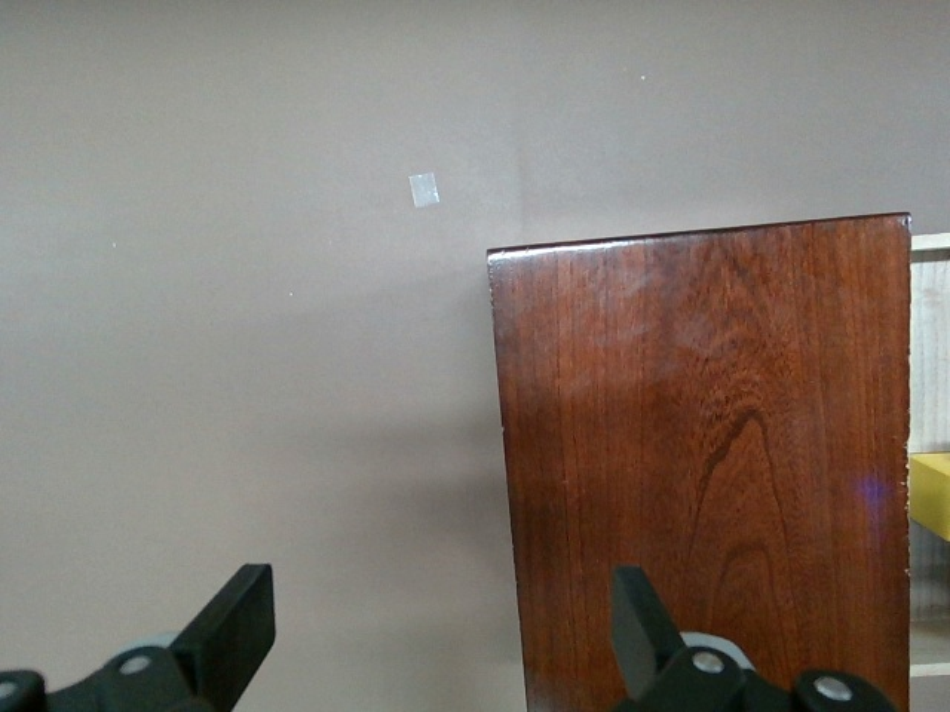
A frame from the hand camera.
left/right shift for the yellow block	Right by 13.4 inches
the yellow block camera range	16.5 inches
